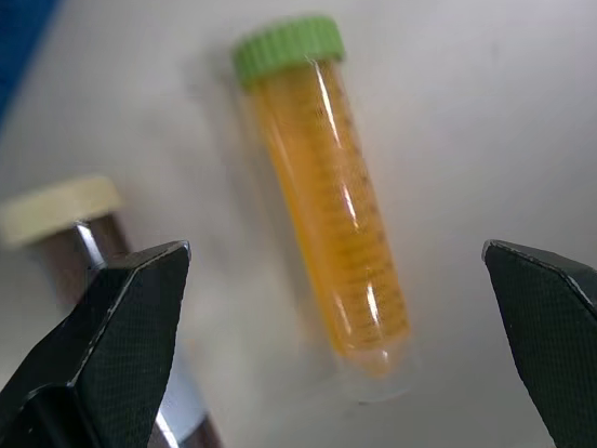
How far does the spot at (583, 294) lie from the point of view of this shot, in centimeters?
6.8 centimeters.
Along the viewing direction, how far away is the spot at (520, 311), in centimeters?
8.6 centimeters.
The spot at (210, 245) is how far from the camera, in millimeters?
154 millimeters.
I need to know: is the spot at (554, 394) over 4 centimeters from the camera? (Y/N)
Y.
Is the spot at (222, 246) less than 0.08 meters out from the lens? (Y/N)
N.
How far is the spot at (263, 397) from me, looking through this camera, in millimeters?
161 millimeters.
